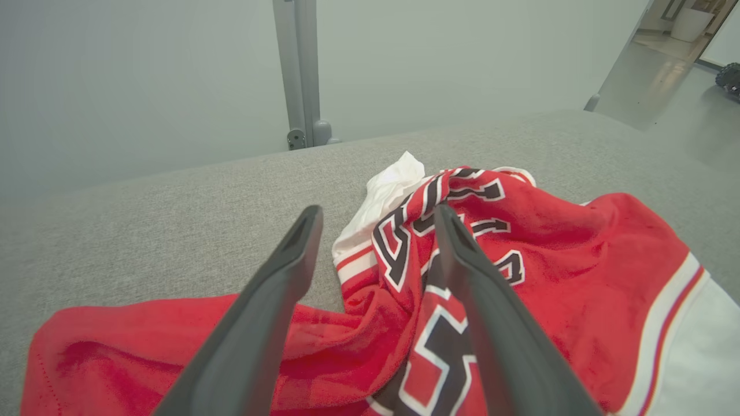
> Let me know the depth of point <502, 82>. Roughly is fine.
Depth: 75 cm.
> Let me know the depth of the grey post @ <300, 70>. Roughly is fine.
Depth: 53 cm.
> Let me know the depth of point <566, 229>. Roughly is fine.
Depth: 17 cm.
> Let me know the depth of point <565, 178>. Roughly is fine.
Depth: 30 cm.
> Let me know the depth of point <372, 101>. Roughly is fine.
Depth: 64 cm.
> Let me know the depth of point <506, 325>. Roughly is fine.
Depth: 6 cm.
